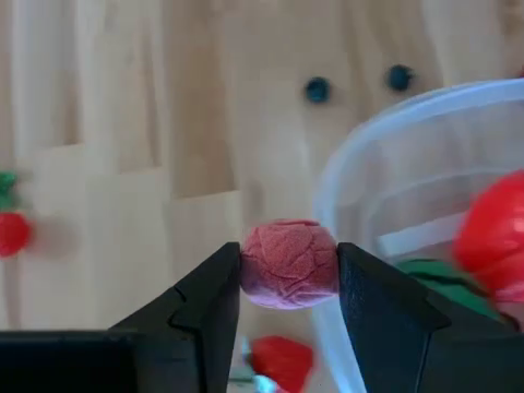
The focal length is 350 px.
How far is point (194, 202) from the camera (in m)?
0.205
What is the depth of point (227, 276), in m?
0.082
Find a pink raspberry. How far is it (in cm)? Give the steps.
Location: (288, 263)
Endpoints: (290, 219), (290, 309)
Size in pixels = 309 - 219 = 90 px
True size ≈ 2.7 cm
Depth = focal length · true size / size in pixels = 350 · 2.7 / 90 = 10.5 cm
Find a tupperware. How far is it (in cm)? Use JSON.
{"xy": [435, 142], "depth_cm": 20.0}
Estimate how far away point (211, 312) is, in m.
0.067
